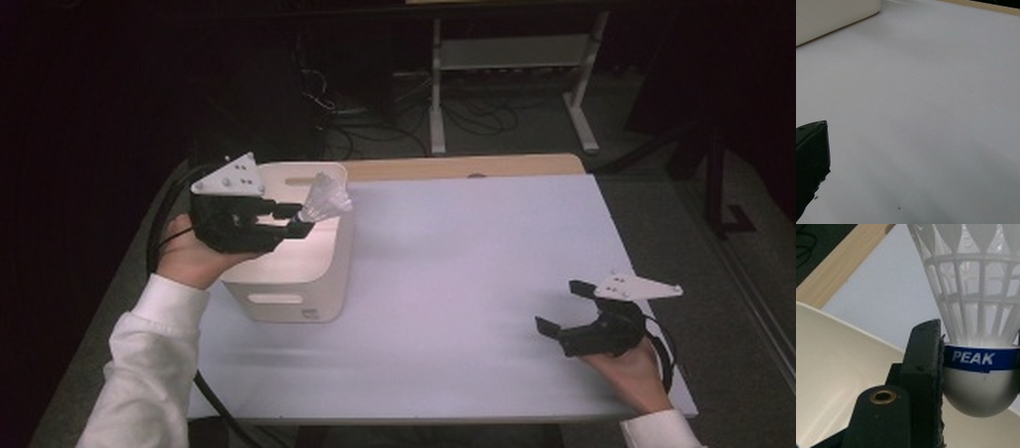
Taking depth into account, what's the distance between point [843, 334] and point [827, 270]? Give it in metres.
About 0.323 metres.
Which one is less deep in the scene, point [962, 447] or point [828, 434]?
That would be point [962, 447].
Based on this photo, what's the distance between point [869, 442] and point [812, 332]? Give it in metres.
About 0.270 metres, straight-line.
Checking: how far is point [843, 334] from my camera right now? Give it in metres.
Close to 0.277 metres.
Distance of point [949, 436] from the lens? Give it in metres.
Looks like 0.324 metres.
